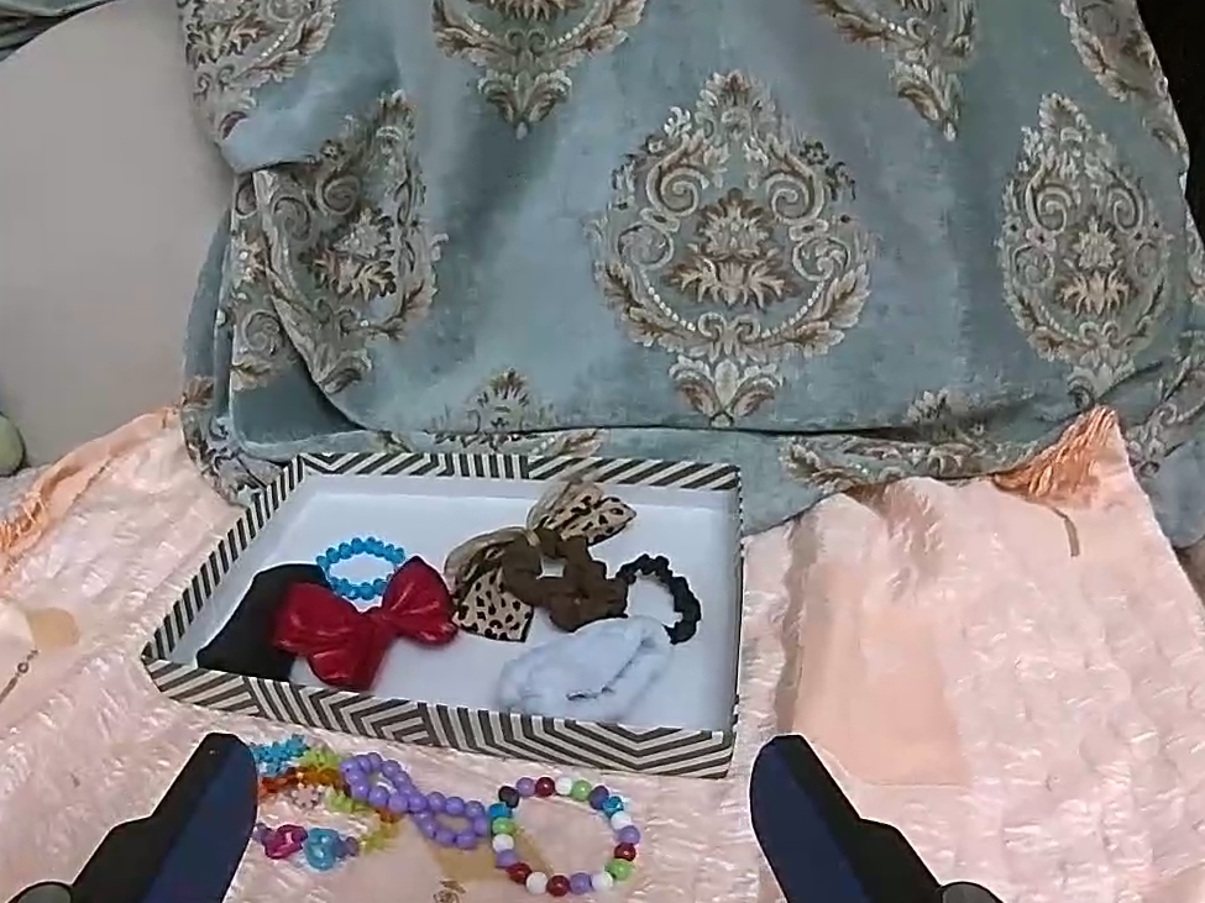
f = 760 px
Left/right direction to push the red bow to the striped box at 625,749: right.
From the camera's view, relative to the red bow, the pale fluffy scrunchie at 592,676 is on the right.
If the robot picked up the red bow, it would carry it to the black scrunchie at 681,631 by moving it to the right in the frame.
